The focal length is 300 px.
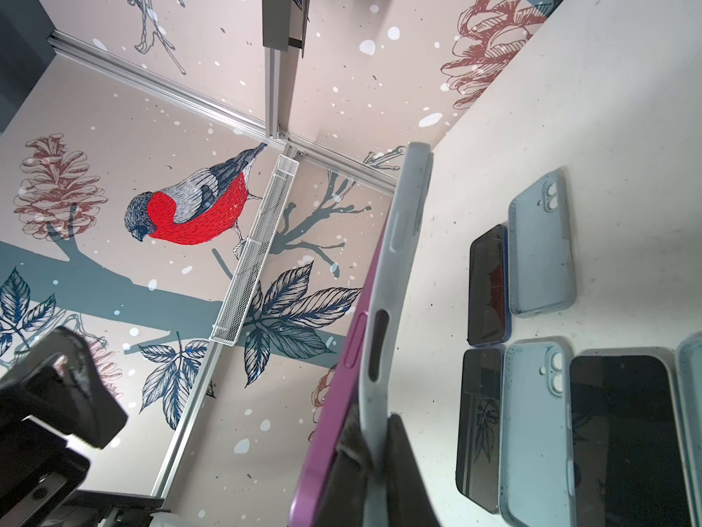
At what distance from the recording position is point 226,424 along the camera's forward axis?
72.1 centimetres

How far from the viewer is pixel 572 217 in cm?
28.3

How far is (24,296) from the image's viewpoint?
685 millimetres

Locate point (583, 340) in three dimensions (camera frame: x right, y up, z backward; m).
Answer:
(0.202, -0.062, -0.240)

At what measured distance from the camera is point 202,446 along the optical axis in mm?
702

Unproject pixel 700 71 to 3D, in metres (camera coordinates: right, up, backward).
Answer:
(0.275, 0.141, -0.206)

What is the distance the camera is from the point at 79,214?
739 mm

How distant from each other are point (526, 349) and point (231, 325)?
0.624 metres

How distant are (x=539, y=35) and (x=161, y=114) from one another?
0.888 meters

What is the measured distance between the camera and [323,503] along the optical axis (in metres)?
0.063

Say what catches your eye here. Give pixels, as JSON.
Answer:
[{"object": "pale phone case", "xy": [395, 256]}]

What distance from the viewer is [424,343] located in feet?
1.656

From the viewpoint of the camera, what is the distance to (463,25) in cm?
48.7

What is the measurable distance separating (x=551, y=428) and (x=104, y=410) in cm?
32.5

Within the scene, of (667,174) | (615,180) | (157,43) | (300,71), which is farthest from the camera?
(157,43)

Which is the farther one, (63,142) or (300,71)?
(63,142)

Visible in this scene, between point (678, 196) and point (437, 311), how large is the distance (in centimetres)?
33.4

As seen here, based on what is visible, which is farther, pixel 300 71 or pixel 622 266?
pixel 300 71
